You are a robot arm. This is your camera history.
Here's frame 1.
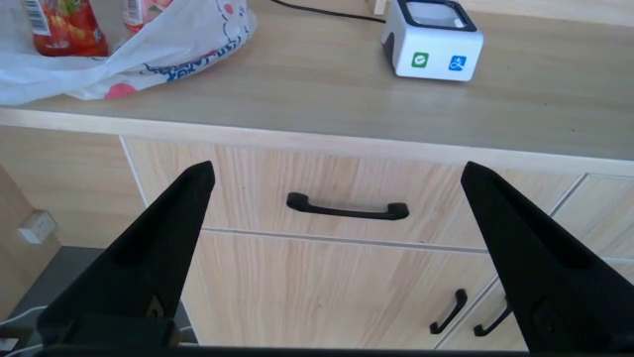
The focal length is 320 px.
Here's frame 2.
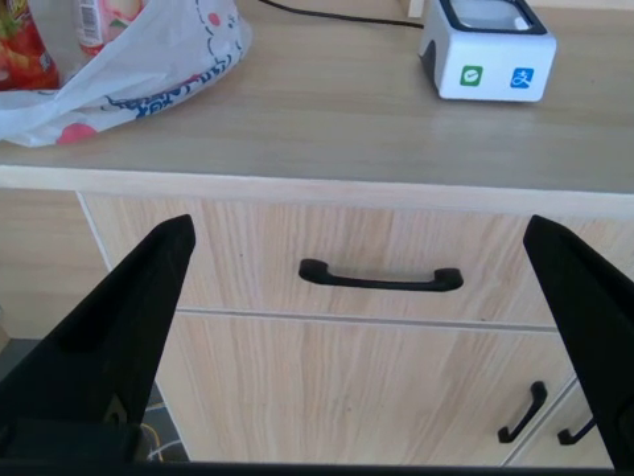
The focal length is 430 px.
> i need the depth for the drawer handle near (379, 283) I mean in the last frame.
~13 inches.
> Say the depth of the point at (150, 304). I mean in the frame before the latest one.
~3 inches.
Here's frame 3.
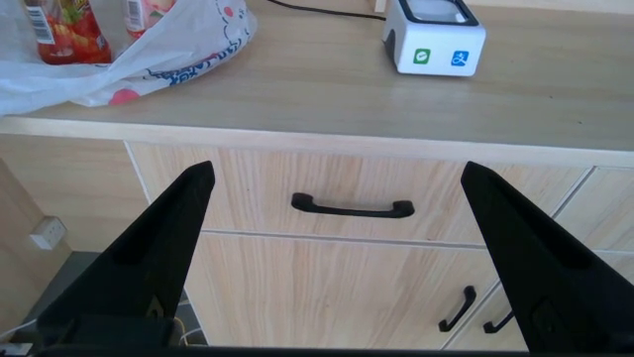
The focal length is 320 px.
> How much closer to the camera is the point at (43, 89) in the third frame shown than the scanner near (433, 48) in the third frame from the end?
4 inches.
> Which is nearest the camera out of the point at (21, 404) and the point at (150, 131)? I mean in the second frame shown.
The point at (21, 404).
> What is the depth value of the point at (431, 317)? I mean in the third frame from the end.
~21 inches.
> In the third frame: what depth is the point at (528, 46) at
~20 inches.
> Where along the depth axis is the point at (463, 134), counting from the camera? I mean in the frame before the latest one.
~14 inches.
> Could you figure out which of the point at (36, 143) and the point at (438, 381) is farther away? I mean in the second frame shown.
The point at (438, 381).
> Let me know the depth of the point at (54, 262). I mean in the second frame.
~41 inches.
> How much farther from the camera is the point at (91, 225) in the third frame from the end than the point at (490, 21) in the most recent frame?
21 inches.
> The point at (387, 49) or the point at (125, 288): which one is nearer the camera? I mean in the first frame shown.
The point at (125, 288).
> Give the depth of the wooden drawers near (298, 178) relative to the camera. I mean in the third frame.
~13 inches.
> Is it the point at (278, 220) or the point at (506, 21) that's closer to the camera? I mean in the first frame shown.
The point at (278, 220).
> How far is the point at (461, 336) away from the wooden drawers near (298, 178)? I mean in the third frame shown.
~17 inches.
